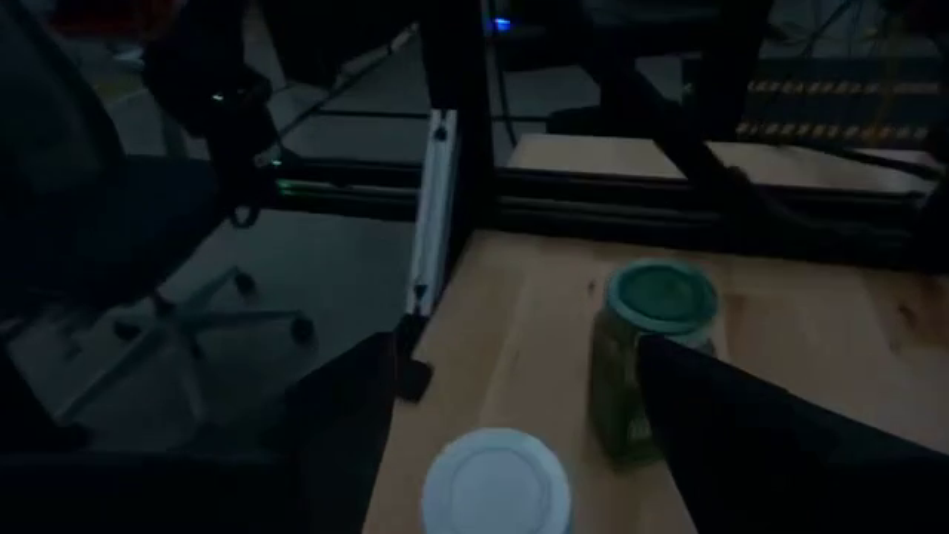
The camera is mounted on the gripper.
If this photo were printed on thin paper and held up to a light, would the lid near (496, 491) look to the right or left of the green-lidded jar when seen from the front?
left
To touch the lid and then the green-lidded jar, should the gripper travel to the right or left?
right
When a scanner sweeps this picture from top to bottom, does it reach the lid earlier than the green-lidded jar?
no
